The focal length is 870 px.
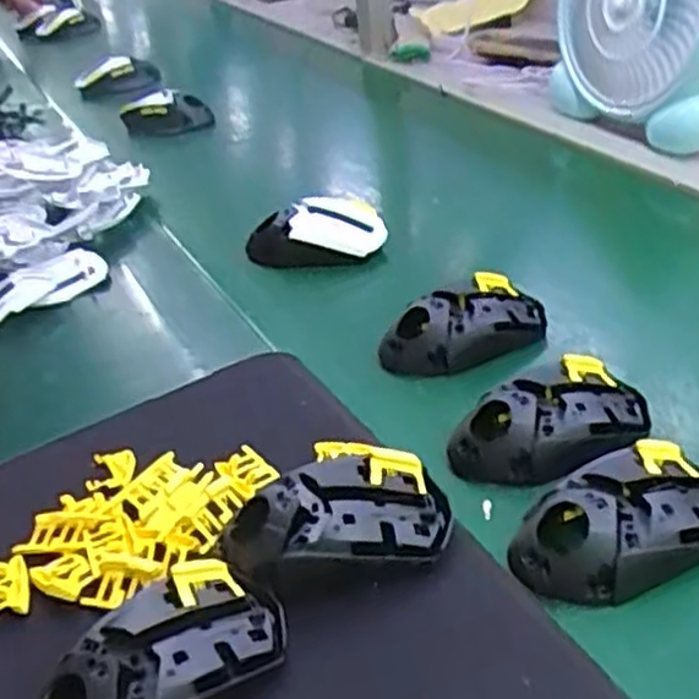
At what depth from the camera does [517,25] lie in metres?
1.290

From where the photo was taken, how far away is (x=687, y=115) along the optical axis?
31.75 inches

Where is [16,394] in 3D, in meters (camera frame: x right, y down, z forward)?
(-0.243, 0.033, 0.634)

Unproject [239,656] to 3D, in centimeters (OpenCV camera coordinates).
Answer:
(-4.8, 13.3, 37.5)

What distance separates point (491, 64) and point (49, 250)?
0.674 m

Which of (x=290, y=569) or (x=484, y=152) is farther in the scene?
(x=484, y=152)

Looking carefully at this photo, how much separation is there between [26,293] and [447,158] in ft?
1.669

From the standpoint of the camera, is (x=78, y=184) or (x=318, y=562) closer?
(x=318, y=562)

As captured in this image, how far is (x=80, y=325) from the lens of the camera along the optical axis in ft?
2.314

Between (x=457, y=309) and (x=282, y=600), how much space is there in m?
0.255

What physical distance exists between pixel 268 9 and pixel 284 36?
0.943 ft

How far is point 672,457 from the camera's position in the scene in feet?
1.491

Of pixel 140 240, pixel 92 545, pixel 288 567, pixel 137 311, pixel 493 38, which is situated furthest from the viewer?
pixel 493 38

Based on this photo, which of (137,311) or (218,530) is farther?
(137,311)

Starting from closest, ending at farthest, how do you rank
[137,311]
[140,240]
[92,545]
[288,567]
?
[288,567], [92,545], [137,311], [140,240]

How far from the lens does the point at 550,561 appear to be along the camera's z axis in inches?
15.87

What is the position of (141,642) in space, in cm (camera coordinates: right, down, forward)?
(-8.9, 12.5, 37.0)

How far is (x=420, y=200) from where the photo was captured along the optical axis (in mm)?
951

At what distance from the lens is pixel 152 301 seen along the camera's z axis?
716 mm

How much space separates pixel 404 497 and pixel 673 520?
128 mm

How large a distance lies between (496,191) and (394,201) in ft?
0.375

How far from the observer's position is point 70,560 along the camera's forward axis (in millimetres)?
455

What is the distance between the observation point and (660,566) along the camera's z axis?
406mm
